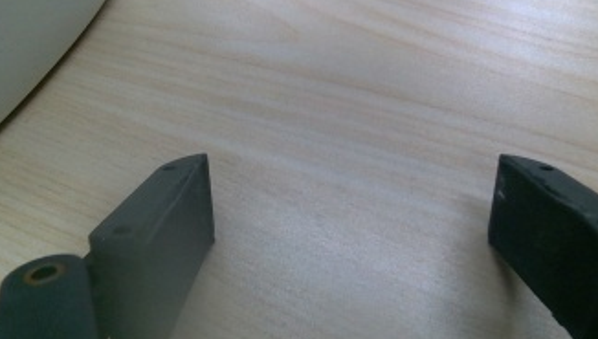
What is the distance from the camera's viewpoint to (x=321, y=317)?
11.4 centimetres

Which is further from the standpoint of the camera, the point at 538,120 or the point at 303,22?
the point at 303,22

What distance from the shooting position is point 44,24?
0.150 metres

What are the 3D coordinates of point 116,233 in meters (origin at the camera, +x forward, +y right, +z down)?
(0.068, -0.030, 0.011)

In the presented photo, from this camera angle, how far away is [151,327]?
7.2 centimetres

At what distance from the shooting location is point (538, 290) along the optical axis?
8.1 cm

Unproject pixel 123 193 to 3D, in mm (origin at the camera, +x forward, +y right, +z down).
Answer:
(136, -58, 8)

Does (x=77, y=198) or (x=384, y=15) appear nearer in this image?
(x=77, y=198)

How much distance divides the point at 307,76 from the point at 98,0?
97 mm

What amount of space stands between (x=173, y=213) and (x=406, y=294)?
0.236 feet

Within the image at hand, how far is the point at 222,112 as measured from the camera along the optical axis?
147 millimetres

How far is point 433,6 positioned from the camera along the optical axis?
0.164m

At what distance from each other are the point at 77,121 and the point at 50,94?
0.019 meters

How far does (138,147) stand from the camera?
0.469 ft

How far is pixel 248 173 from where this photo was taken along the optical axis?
0.444ft

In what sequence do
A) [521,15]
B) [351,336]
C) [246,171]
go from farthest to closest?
[521,15] > [246,171] > [351,336]

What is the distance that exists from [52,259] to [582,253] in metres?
0.089

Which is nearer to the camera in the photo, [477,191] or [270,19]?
[477,191]

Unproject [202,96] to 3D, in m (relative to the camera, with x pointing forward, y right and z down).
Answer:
(0.151, -0.036, -0.028)

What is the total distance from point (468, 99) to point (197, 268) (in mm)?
109

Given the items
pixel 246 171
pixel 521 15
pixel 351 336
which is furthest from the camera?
pixel 521 15

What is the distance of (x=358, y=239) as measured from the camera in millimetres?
123

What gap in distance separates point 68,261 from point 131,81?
107 millimetres
